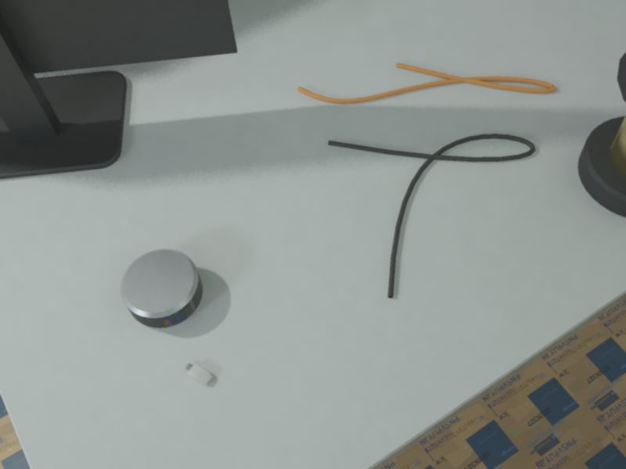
- farther target (the can seen at <161, 288>, pixel <41, 127>): pixel <41, 127>
- pixel <132, 8> z-depth (centimetres): 76.6
- pixel <89, 89> camera distance (centimetres): 93.5
